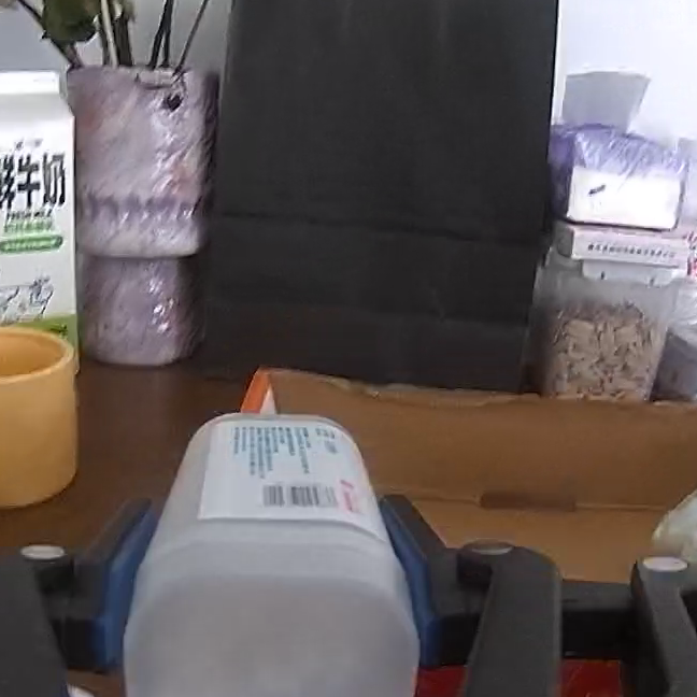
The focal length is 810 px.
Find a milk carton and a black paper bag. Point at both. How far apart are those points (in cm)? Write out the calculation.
Milk carton: at (26, 165), depth: about 56.5 cm
Black paper bag: at (384, 112), depth: about 59.3 cm
Difference across the image: about 26.9 cm
Depth difference = 59.3 - 56.5 = 2.8 cm
Straight-line distance = sqrt(difference across the image^2 + depth difference^2) = sqrt(26.9^2 + 2.8^2) = 27.0 cm
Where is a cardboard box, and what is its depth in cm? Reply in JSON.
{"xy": [570, 481], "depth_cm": 44.7}
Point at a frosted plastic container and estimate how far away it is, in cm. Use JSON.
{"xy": [271, 607], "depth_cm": 9.5}
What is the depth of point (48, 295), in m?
0.60
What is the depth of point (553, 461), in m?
0.45
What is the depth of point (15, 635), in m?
0.08
